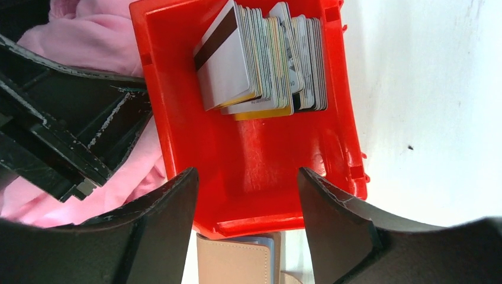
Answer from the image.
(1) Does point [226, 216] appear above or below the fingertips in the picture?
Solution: Below
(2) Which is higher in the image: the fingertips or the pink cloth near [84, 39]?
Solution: The pink cloth near [84, 39]
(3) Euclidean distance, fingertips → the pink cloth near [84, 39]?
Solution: Roughly 14 centimetres
